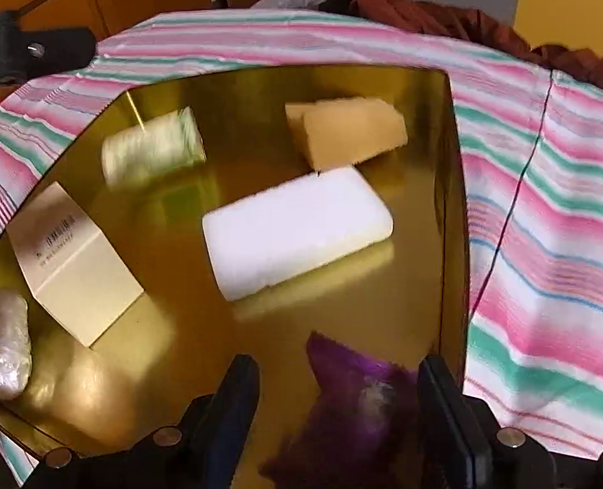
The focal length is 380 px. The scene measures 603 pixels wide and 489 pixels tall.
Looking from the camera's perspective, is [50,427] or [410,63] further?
[410,63]

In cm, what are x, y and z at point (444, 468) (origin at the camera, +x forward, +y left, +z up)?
(7.5, -3.3, -5.3)

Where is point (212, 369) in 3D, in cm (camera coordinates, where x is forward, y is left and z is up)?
(18.0, 4.5, -6.1)

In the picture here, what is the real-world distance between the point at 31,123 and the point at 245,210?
479 mm

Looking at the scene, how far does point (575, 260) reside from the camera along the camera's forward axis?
7.29 inches

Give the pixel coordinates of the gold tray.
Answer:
(456,200)

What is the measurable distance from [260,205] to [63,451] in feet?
0.549

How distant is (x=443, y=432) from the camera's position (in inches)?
3.15

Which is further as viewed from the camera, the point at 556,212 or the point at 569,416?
the point at 556,212

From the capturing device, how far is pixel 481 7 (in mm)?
693

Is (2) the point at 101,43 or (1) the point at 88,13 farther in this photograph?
(1) the point at 88,13

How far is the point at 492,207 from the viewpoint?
0.209 m

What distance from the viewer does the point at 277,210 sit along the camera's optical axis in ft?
0.693

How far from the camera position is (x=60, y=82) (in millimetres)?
540

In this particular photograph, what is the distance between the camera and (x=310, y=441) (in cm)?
15.1

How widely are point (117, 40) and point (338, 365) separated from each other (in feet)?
2.428

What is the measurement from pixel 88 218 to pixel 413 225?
184 millimetres

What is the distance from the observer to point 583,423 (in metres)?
0.128
